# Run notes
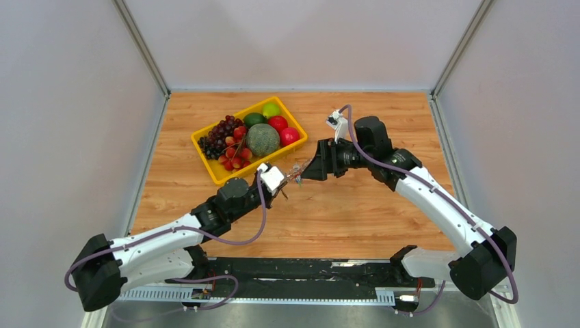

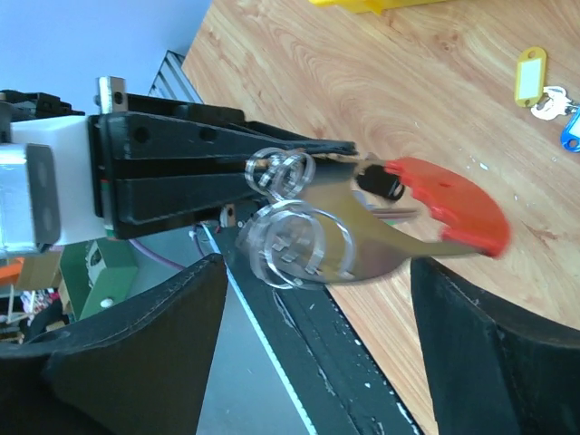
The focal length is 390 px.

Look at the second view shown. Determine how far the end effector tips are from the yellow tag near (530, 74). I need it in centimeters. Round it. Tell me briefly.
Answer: The distance separating the yellow tag near (530, 74) from the fingertips is 28 cm.
